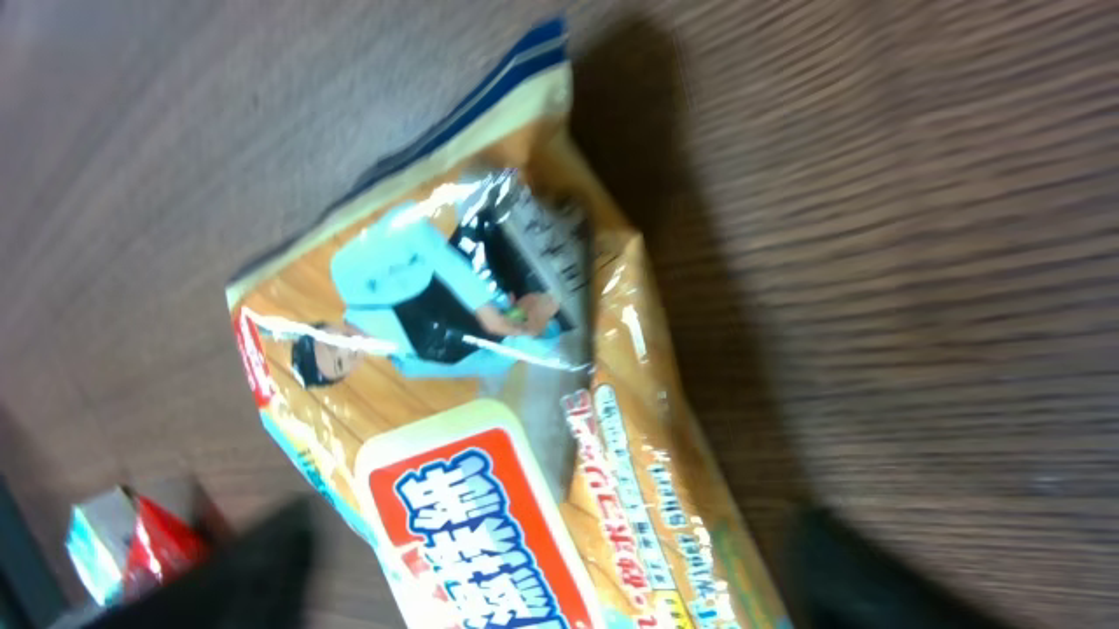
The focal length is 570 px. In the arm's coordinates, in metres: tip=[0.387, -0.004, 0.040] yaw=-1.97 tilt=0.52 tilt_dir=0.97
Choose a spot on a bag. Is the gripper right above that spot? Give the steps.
Bag: at (451, 331)
Going straight down, the gripper lands at: (623, 438)
Error right in the image ≈ -0.041 m
Error up in the image ≈ 0.017 m
Image right, in the arm's axes = (cos(yaw), sin(yaw)) = (cos(-1.97), sin(-1.97)) = (-0.389, -0.921)
Image up, in the arm's axes = (-sin(yaw), cos(yaw)) = (0.921, -0.389)
Move = error right × image right + error up × image up = -0.041 × (-0.389, -0.921) + 0.017 × (0.921, -0.389) = (0.032, 0.031) m
Goal = tip + move = (0.387, -0.004) + (0.032, 0.031) = (0.419, 0.027) m
Distance to move = √(0.032² + 0.031²) = 0.045 m
Lined up (within 0.02 m)? 0.045 ≥ 0.02, so no
